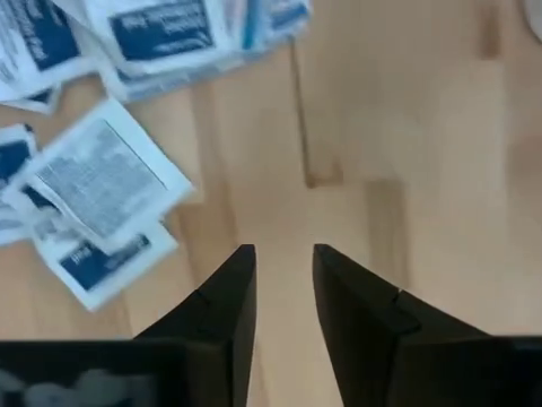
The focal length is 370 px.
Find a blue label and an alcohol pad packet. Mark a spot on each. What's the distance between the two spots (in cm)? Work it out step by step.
Blue label: at (160, 32), depth ≈ 14.2 cm
Alcohol pad packet: at (17, 51), depth ≈ 14.4 cm
Difference in the image plane ≈ 5.7 cm
Depth difference = 14.4 - 14.2 = 0.2 cm
Distance = √(difference in the image plane² + depth difference²) = √(5.7² + 0.2²) = 5.7 cm
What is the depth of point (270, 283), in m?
0.169
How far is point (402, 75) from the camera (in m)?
0.154
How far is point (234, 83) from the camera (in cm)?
15.4
